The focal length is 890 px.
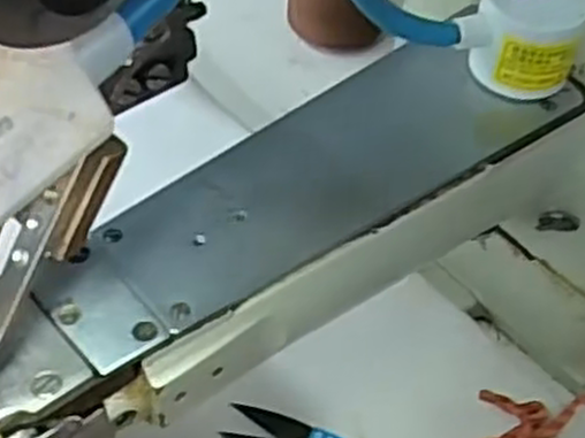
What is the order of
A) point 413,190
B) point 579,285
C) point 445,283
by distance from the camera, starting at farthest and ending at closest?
1. point 445,283
2. point 579,285
3. point 413,190

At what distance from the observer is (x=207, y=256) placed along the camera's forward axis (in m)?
0.257

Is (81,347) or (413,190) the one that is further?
(413,190)

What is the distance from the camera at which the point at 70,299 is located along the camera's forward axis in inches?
9.64

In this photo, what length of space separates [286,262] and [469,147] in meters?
0.077

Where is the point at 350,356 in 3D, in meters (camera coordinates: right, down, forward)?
(0.025, 0.060, 0.385)

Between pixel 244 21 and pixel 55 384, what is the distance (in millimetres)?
391

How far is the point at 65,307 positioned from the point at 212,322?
0.127 ft

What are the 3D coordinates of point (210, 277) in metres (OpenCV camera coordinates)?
(-0.023, 0.017, 0.252)

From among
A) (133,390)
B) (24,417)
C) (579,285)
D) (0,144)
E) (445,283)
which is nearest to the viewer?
(0,144)

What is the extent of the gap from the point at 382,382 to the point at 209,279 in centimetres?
15.0

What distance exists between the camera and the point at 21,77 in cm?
12.9

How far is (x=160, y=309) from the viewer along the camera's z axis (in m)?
0.245

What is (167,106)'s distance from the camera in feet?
1.696

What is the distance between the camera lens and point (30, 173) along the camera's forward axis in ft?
0.426

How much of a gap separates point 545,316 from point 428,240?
12.9cm

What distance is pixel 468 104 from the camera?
11.97 inches

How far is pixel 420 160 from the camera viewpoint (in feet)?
0.942

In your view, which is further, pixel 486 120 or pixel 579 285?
pixel 579 285

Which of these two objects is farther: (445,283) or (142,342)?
(445,283)

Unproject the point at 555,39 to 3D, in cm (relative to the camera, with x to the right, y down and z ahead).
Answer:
(8.5, -5.8, 28.5)

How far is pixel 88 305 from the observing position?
0.801 ft

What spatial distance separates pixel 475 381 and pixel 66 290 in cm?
19.6
